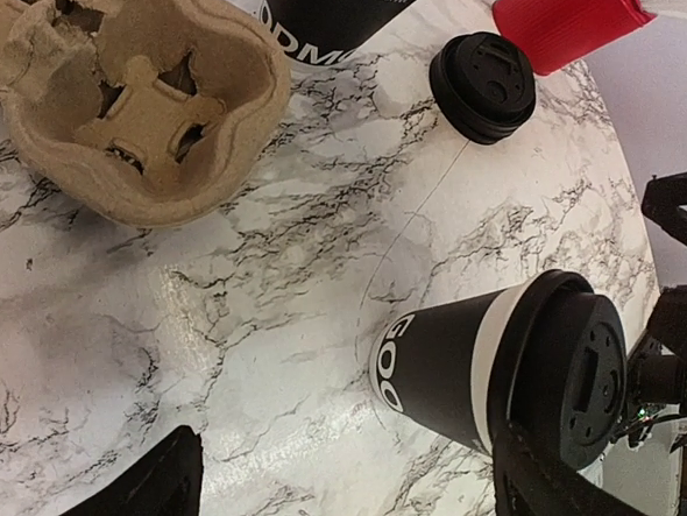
fingers -> the red cup near (576, 4): lateral, vertical, depth?
=> Roughly 21.9 centimeters to the right, 17.7 centimeters up and 28.4 centimeters forward.
my fingertips and the brown pulp cup carrier near (142, 90): how far apart?
=> The fingertips are 17.6 centimeters from the brown pulp cup carrier near (142, 90).
Along the approach direction, how far must the gripper still advance to reach the black lid near (481, 73)?
=> The black lid near (481, 73) is 23.0 centimeters ahead.
Approach-axis distance from fingertips to the black-lidded black paper cup near (447, 367), please.
=> Looks like 4.8 centimeters.
What left-right and up-down translation of the end effector aligns it with the black lid near (481, 73), leaving depth alone?
=> Adjust 10.2 centimeters to the right and 9.3 centimeters up.
By how much, and which way, is the black-lidded black paper cup near (447, 367) off to the side of the gripper?
=> Just about 4.0 centimeters to the right.
